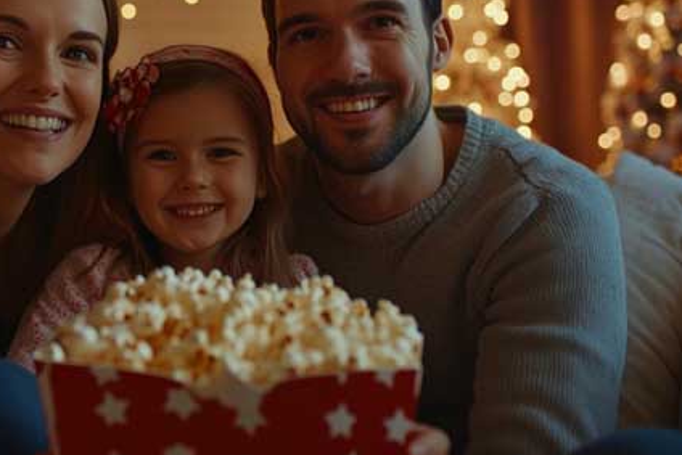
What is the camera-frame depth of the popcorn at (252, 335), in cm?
116.0
